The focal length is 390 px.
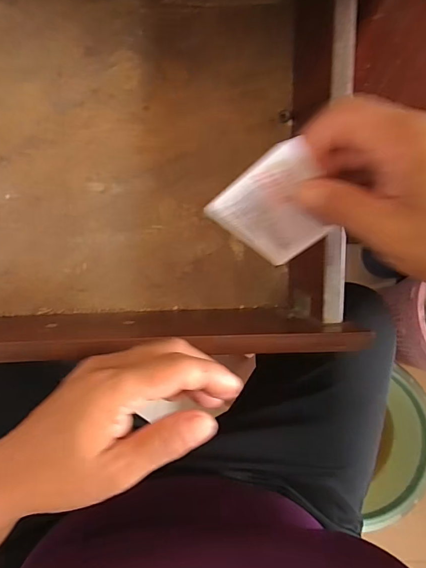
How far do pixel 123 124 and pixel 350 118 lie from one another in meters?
0.233

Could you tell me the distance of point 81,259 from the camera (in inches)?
14.68

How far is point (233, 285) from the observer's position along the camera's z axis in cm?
39.5

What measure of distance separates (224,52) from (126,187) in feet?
0.481

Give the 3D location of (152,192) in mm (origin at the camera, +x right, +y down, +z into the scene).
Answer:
(-58, -85, 375)

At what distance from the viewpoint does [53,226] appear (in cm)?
36.8

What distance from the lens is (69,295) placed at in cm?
37.4

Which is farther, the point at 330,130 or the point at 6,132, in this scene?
the point at 6,132

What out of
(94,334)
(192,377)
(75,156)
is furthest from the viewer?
(75,156)

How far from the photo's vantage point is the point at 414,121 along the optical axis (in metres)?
0.191

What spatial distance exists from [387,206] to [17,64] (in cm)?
33.3

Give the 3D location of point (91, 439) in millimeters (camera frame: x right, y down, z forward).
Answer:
(-58, 75, 180)

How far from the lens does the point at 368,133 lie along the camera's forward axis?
0.200 m

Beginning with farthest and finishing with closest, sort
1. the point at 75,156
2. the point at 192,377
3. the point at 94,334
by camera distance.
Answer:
the point at 75,156, the point at 94,334, the point at 192,377

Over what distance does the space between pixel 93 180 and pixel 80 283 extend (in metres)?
0.097

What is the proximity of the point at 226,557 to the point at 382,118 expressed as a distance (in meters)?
0.273

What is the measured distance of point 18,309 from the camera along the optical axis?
0.370 metres

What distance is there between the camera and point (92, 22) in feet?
1.169

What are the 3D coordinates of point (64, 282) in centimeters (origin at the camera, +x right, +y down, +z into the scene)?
(-14.4, -0.1, 37.3)

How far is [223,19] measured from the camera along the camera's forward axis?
1.200 ft

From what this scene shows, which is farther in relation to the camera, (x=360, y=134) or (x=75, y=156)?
(x=75, y=156)

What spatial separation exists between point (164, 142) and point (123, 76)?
0.067 m

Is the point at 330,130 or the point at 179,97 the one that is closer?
the point at 330,130
